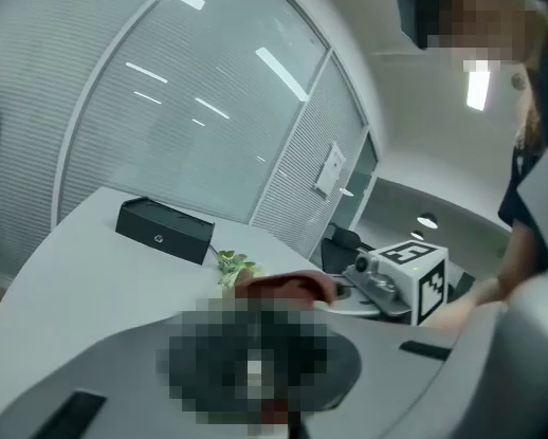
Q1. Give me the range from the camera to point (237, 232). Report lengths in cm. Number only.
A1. 80.0

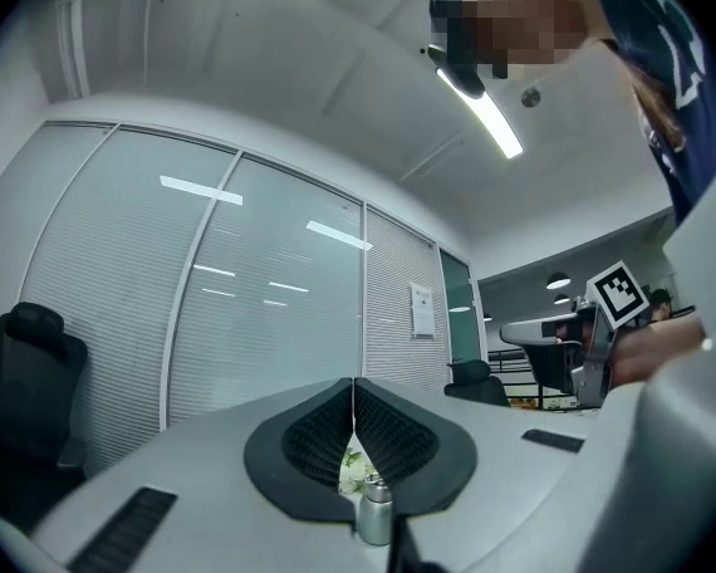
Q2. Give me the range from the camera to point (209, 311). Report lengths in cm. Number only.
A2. 78.9

